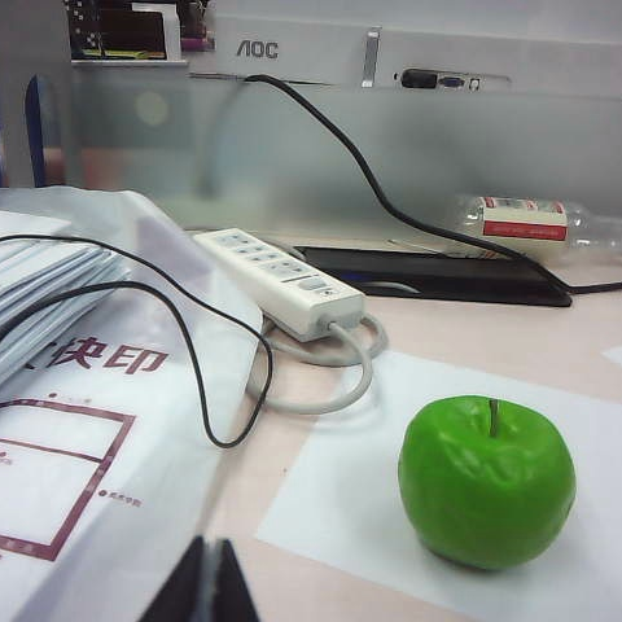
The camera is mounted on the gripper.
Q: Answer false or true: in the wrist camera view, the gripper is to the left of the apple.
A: true
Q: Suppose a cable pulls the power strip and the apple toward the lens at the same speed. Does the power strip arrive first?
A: no
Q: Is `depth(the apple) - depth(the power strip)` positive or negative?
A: negative
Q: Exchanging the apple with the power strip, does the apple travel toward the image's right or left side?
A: left
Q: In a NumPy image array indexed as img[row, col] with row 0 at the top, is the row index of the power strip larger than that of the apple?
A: no
